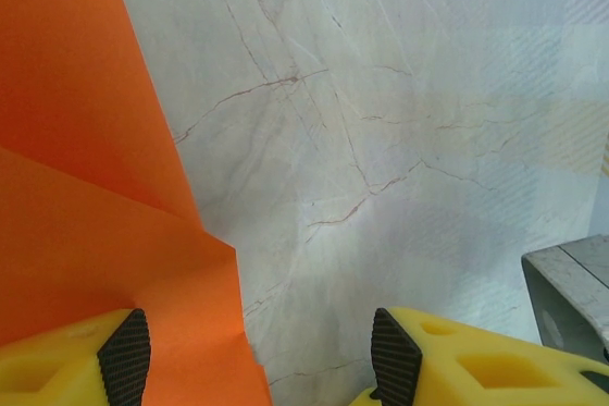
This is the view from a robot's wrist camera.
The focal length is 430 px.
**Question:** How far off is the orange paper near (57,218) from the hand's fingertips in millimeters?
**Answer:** Approximately 48 mm.

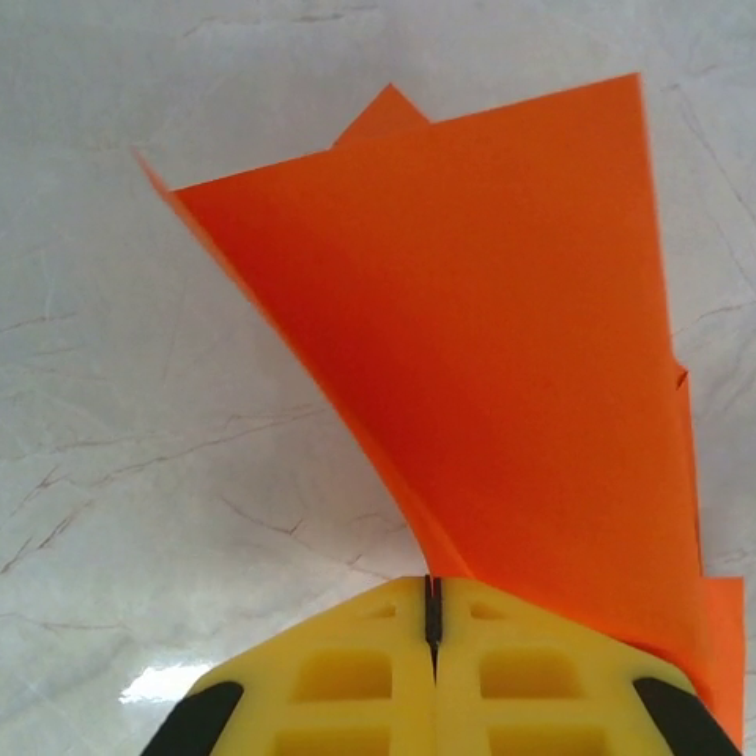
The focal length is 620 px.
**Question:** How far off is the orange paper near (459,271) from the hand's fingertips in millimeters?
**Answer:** Approximately 71 mm.

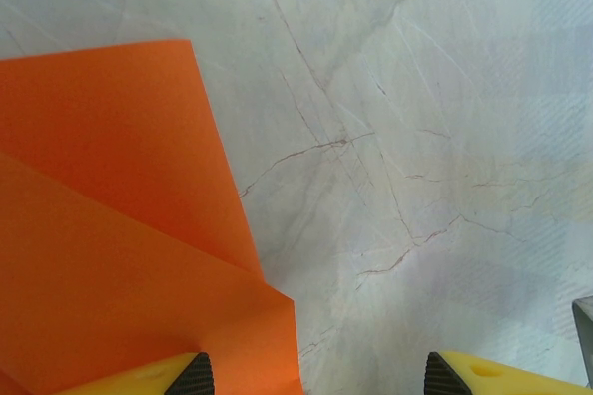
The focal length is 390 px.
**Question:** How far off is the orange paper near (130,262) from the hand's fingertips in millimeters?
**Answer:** Approximately 49 mm.

